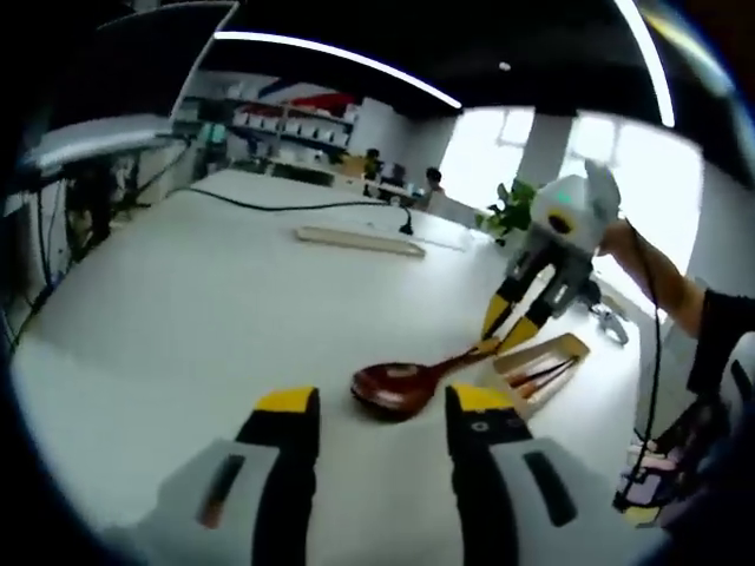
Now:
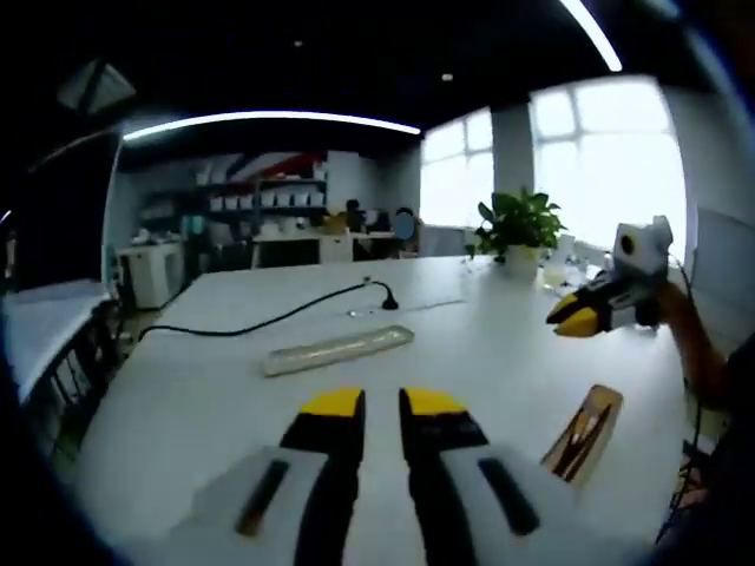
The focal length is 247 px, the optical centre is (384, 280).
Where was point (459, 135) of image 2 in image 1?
[497, 122]
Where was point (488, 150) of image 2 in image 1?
[521, 146]
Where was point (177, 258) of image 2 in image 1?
[187, 162]
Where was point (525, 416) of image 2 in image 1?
hidden
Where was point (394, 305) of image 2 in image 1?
[410, 232]
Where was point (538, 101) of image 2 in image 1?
[583, 120]
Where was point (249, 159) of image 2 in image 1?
[284, 85]
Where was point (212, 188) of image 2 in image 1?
[241, 103]
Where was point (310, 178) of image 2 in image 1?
[340, 118]
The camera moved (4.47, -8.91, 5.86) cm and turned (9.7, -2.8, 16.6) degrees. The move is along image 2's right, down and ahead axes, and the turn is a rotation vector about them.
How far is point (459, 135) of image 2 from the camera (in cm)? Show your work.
Match in image 1: (497, 122)
Lens distortion: too large to triangulate
Estimated depth ~ 324.3 cm
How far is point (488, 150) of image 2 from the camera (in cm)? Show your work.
Match in image 1: (521, 146)
Lens distortion: too large to triangulate
Estimated depth ~ 282.7 cm
